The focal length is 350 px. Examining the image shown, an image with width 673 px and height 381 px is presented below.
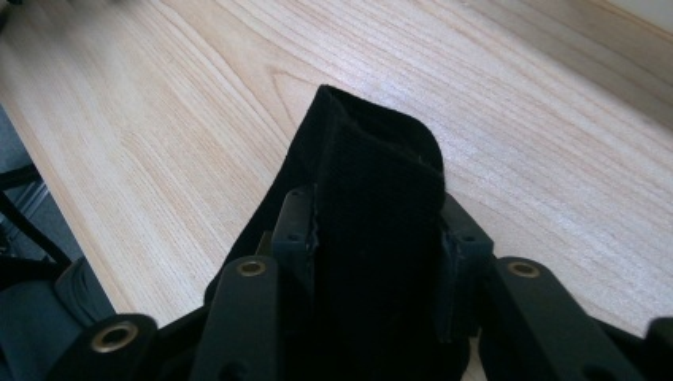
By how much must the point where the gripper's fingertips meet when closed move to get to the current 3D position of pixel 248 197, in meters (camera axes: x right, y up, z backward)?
(-0.045, 0.006, -0.031)

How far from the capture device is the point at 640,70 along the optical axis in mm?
105

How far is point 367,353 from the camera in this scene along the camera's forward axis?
0.09 m

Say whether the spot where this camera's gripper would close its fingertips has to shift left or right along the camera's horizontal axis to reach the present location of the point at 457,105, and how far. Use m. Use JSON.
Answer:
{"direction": "right", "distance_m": 0.034}

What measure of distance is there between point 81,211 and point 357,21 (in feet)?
0.53

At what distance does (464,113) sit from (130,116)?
0.16 metres

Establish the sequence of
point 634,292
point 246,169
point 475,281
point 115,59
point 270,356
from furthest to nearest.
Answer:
point 115,59, point 246,169, point 634,292, point 475,281, point 270,356

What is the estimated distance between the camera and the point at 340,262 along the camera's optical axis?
8.2 centimetres

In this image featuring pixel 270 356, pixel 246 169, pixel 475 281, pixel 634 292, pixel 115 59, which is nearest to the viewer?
pixel 270 356

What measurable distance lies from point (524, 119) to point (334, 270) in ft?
0.27

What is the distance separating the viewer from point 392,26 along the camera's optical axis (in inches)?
5.31

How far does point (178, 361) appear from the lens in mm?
61

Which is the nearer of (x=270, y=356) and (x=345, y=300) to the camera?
(x=270, y=356)

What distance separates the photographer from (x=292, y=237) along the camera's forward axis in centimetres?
7.6

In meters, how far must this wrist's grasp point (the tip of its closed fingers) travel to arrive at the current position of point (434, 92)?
0.05

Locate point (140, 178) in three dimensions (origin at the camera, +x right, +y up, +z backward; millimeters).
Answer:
(-93, 6, -164)

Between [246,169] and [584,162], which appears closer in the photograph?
[584,162]

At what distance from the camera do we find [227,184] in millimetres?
147

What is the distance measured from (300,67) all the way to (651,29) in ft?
0.39

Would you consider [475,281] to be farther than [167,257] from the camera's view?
No

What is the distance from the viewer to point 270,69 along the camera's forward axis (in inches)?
5.94

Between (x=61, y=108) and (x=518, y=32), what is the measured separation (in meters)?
0.23

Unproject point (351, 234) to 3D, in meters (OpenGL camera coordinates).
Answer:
(0.004, -0.010, -0.082)

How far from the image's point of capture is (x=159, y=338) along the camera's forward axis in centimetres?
6.0

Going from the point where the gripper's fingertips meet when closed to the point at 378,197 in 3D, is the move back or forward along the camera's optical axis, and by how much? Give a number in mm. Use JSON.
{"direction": "back", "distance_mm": 32}

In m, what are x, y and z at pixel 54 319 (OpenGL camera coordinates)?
(-0.203, -0.093, -0.248)
